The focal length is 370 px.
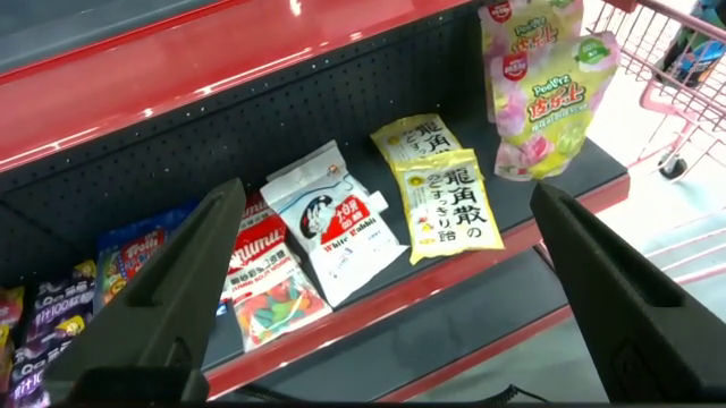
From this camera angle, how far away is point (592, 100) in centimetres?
52.1

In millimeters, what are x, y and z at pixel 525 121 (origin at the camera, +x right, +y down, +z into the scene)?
(230, -128, 524)

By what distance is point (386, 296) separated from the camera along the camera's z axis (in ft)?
1.732

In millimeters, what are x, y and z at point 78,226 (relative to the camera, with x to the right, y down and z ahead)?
(-449, 21, 590)

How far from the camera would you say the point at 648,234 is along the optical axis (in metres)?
1.067

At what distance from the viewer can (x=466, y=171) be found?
0.597m

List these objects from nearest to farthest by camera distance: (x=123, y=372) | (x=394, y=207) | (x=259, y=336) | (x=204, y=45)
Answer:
(x=123, y=372), (x=204, y=45), (x=259, y=336), (x=394, y=207)

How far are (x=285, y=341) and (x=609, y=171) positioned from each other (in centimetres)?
56.1

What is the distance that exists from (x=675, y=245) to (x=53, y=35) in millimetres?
1328

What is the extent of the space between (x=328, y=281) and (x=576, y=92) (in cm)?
43.1

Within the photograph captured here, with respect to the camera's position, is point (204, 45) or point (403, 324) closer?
point (204, 45)

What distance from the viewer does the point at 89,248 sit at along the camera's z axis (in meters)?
0.623

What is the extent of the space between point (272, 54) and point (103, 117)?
0.090 m

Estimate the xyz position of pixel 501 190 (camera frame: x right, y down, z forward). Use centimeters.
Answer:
(22.4, -3.5, 59.7)

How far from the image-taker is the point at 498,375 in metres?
0.892

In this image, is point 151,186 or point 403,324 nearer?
point 151,186

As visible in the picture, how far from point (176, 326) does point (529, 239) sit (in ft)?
1.882

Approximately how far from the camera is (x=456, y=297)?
2.969ft

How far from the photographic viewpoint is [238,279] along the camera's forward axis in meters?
0.527

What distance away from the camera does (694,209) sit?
1.086 metres

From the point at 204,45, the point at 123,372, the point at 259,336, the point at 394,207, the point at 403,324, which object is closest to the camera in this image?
the point at 123,372

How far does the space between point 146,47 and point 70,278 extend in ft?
1.913
